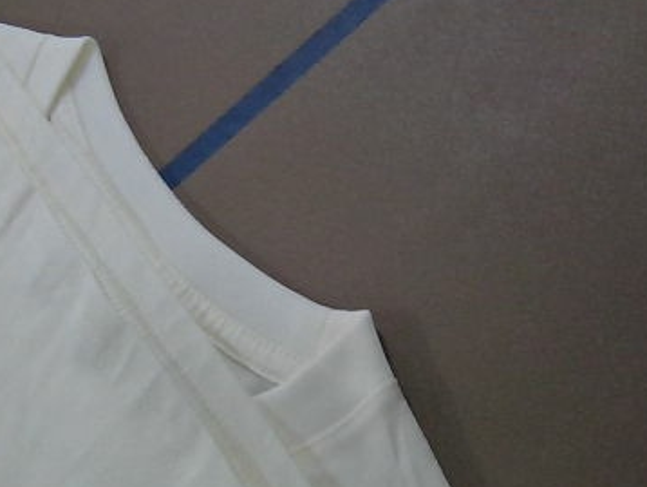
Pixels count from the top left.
What's the distance from my viewpoint to pixel (646, 399)? Answer: 21.9 centimeters
What's the z-distance of pixel (474, 473) from the camera? Answer: 22.9 centimeters
camera to pixel (532, 234) distance pls Answer: 24.5 centimeters
How much distance separates the camera from pixel (512, 111)? Answer: 26.0 centimeters
Is pixel (286, 221) out past 58 centimeters from the camera? Answer yes or no. Answer: no
Along the viewing direction, how far away is pixel (465, 11)? Answer: 27.7 centimeters
How far is pixel (512, 111) to pixel (474, 473)? Answer: 11.0 centimeters
Camera-to-pixel (644, 277) range? Answer: 22.9 centimeters
